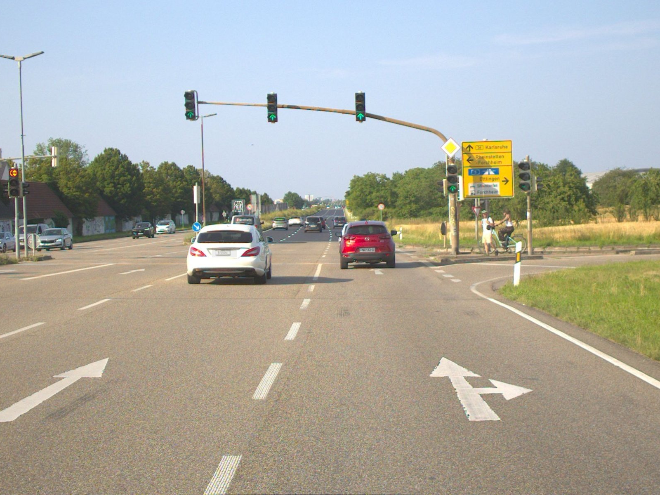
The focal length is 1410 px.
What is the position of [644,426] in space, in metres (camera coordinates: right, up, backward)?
(2.28, -1.29, -10.32)

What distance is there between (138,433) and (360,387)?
9.85 ft

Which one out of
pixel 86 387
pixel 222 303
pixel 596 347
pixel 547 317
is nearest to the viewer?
pixel 86 387

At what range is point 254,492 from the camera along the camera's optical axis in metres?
7.79

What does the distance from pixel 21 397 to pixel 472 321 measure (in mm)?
9603

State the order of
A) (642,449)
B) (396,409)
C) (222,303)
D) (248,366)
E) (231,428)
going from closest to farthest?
(642,449) < (231,428) < (396,409) < (248,366) < (222,303)

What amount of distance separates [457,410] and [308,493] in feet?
11.7

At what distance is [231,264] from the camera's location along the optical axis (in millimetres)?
31974

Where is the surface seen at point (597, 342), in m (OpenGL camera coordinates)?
(3.20, -1.12, -16.96)

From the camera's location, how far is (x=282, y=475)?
326 inches

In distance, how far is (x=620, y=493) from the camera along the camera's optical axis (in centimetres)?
776

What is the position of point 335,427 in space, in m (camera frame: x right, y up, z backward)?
(0.04, -1.30, -10.30)

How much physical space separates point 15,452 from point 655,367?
7.37m

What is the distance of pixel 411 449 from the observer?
30.6 ft

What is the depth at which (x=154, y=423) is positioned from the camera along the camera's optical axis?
1052 centimetres

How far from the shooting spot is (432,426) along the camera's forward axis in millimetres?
10206

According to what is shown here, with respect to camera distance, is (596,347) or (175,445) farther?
(596,347)

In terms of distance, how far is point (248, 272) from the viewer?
106 feet

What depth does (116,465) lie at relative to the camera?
8733 mm

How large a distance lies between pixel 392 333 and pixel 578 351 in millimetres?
3100

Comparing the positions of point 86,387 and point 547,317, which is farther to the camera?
point 547,317

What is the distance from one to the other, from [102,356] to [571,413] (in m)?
6.23

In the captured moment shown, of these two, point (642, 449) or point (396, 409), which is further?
point (396, 409)
